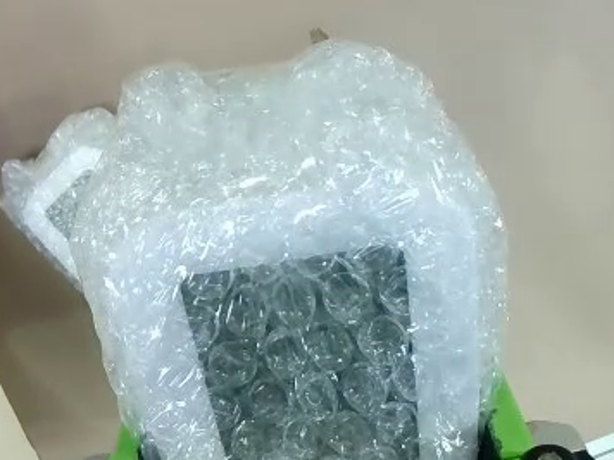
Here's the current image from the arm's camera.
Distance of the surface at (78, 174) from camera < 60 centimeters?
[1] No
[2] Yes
2
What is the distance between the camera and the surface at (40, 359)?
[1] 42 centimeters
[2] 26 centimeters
1
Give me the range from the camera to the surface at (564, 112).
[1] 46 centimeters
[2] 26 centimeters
1
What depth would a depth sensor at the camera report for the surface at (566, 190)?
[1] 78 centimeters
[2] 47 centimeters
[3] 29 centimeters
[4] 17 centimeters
2
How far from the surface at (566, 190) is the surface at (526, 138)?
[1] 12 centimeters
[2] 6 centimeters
2
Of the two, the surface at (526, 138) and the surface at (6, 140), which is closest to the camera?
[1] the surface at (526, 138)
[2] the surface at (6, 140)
2
